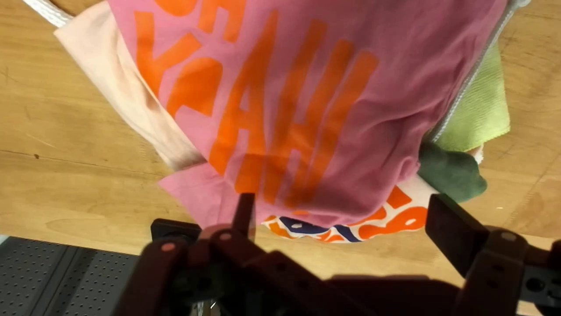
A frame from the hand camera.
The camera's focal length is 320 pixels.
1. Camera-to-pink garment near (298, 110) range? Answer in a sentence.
The pink garment near (298, 110) has a depth from the camera of 195 millimetres.
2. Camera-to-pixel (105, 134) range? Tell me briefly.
Pixel (105, 134) has a depth from the camera of 333 millimetres.
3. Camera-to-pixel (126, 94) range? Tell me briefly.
Pixel (126, 94) has a depth from the camera of 287 millimetres.
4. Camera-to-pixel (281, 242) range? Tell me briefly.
Pixel (281, 242) has a depth from the camera of 406 millimetres.
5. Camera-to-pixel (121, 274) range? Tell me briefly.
Pixel (121, 274) has a depth from the camera of 1041 millimetres.
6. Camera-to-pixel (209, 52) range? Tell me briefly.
Pixel (209, 52) has a depth from the camera of 198 millimetres.
